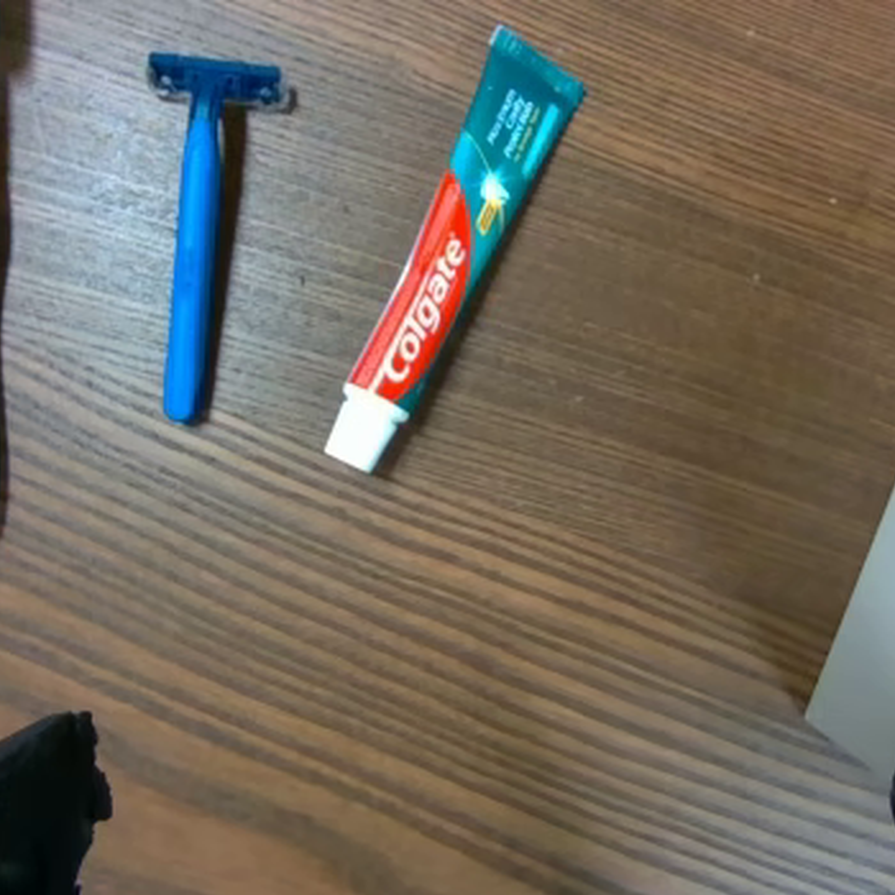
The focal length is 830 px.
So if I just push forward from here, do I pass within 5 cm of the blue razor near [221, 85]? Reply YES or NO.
NO.
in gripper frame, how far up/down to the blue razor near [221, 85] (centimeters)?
6.5 cm up.
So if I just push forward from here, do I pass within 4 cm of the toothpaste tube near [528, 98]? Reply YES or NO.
NO.
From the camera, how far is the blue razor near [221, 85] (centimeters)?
Roughly 25.4 cm.
